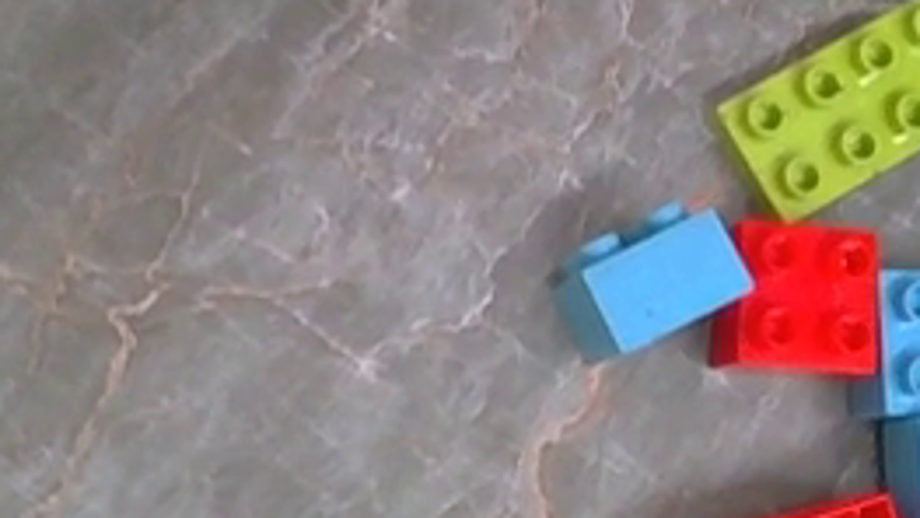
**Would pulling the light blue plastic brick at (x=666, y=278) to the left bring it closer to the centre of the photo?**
Yes

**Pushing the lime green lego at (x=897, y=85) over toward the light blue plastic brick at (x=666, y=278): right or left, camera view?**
Left

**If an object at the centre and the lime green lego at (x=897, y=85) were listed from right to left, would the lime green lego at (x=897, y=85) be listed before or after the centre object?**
Before

